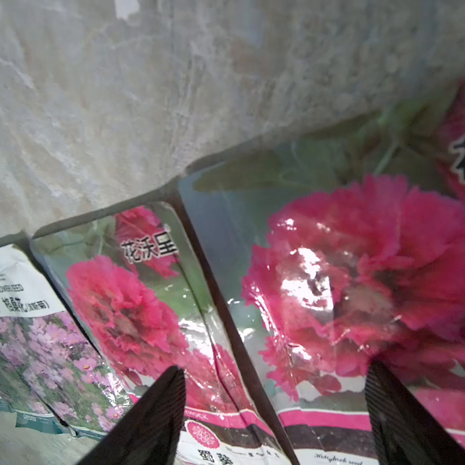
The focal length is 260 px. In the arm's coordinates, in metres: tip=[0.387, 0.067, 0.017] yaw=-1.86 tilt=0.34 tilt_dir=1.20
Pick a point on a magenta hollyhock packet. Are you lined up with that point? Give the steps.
Magenta hollyhock packet: pixel (421, 239)
Where the gripper would land: (279, 354)
Error right in the image: about 0.038 m
Error up in the image: about 0.055 m
Image right, in the arm's axes = (cos(yaw), sin(yaw)) = (cos(-1.86), sin(-1.86)) = (-0.285, -0.958)
Image up, in the arm's axes = (-sin(yaw), cos(yaw)) = (0.958, -0.285)
Move = error right * image right + error up * image up = 0.038 * (-0.285, -0.958) + 0.055 * (0.958, -0.285) = (0.042, -0.052) m
Target = tip + move = (0.387, 0.067) + (0.042, -0.052) = (0.429, 0.015) m
Length of the move = sqrt(0.042^2 + (-0.052)^2) = 0.067 m
Lined up (within 0.02 m)? 0.067 >= 0.02, so no
